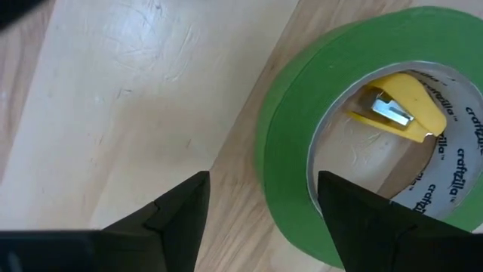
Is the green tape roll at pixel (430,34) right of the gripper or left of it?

right

